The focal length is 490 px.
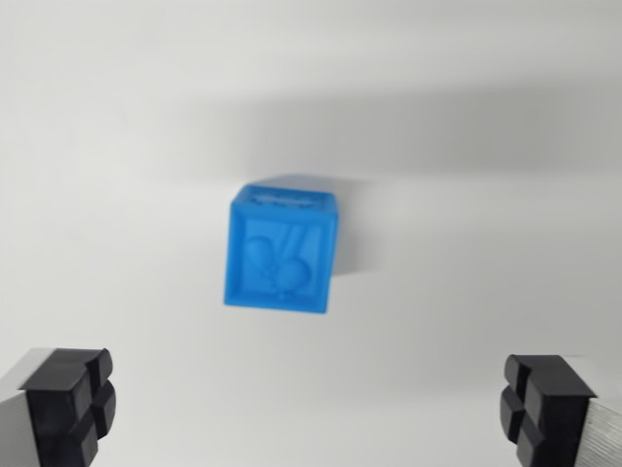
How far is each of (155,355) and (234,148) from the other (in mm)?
139

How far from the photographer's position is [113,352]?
0.31 m

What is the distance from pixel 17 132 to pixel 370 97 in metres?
0.20

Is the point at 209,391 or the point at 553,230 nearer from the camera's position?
the point at 553,230

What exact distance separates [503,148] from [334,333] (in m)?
0.15

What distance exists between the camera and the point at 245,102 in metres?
0.27

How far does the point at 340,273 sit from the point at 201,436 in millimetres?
143

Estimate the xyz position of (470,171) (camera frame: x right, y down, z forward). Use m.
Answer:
(0.087, -0.036, 0.281)

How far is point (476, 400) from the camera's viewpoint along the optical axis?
0.32m

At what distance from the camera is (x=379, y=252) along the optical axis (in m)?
0.29

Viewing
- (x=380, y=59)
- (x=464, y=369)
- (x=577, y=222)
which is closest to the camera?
(x=380, y=59)

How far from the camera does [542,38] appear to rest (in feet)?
0.86

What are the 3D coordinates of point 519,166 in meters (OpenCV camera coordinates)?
(0.114, -0.039, 0.280)

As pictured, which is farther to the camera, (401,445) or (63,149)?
(401,445)

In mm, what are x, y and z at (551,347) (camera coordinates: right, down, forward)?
(145, 70, 308)

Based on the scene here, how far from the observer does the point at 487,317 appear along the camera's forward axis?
30.3 cm

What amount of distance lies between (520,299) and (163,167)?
22.5 cm

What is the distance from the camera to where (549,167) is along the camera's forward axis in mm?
280

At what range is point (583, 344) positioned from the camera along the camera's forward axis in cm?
30.7

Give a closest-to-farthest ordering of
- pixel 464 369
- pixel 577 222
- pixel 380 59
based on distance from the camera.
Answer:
pixel 380 59 < pixel 577 222 < pixel 464 369

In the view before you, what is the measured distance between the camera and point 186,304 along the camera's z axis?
0.989ft

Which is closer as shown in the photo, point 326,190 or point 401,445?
point 326,190

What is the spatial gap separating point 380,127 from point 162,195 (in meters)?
0.13
